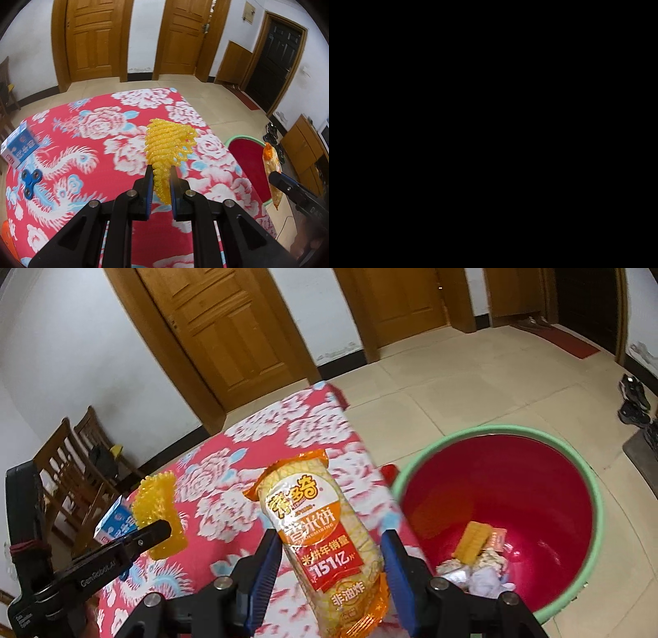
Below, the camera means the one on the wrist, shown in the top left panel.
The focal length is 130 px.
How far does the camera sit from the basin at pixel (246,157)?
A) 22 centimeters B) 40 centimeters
B)
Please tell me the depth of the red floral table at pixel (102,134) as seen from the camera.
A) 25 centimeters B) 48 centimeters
A)
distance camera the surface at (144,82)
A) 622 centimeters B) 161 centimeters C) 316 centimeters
B)
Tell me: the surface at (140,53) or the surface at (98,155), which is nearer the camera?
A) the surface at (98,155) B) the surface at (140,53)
A)
